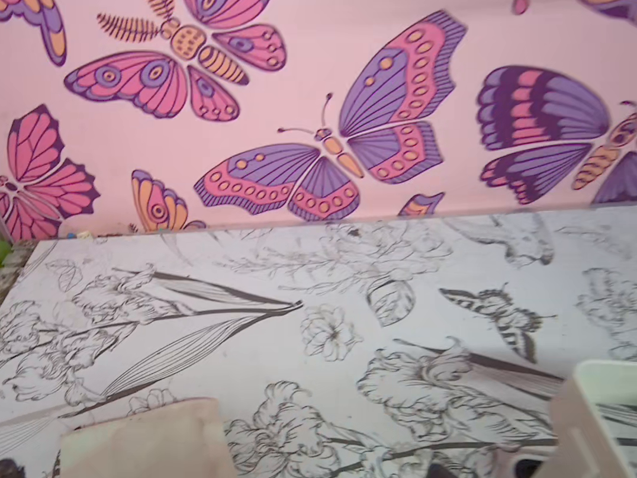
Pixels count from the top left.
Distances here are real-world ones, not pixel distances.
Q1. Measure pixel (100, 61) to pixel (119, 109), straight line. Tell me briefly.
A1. Around 5 cm, point to point.

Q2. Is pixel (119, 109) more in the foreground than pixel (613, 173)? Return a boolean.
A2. True

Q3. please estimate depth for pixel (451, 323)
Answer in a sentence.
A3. It's 41 cm away.

